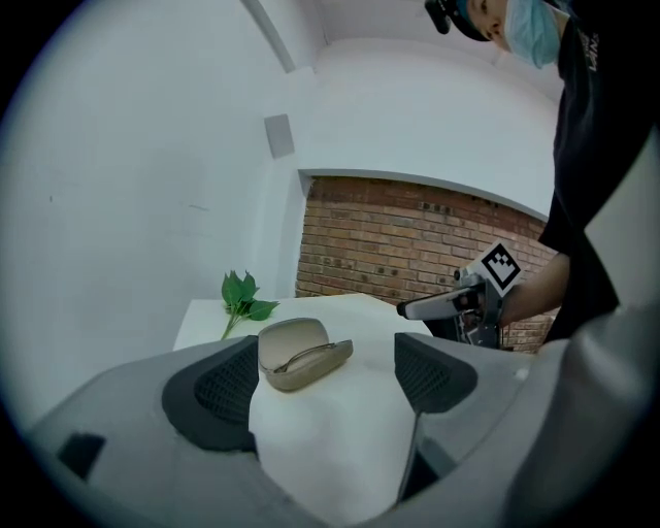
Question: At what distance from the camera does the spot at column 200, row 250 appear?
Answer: That's 19.0 inches.

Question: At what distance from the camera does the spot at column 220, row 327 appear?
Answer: That's 12.4 inches.

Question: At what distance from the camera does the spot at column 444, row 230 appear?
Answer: That's 30.6 inches.

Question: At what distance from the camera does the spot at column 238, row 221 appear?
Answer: That's 25.6 inches.

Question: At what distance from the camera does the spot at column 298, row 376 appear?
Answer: That's 7.1 inches.

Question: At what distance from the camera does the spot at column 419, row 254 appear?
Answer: That's 32.1 inches.

